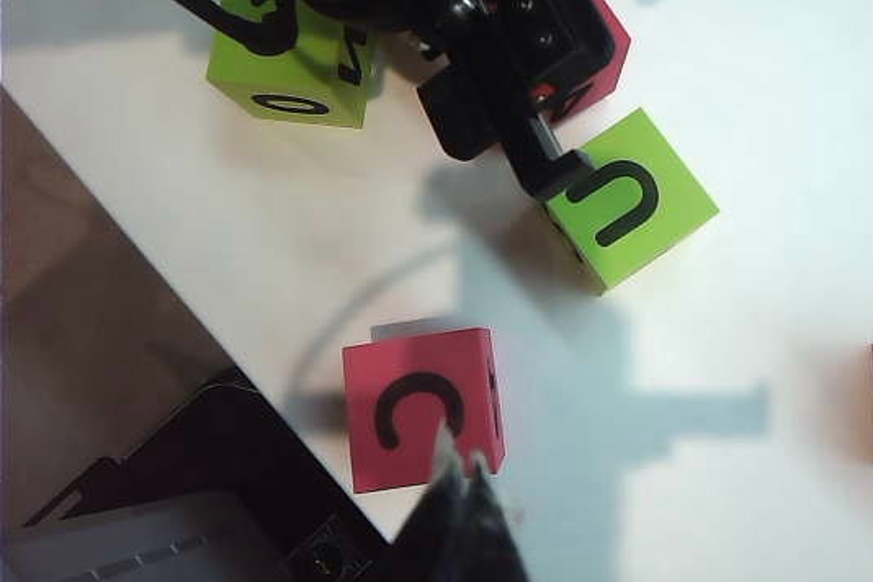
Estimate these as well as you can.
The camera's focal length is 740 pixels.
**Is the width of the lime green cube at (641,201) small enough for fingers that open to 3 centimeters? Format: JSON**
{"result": false}

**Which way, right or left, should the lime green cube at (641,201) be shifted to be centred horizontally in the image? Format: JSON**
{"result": "left"}

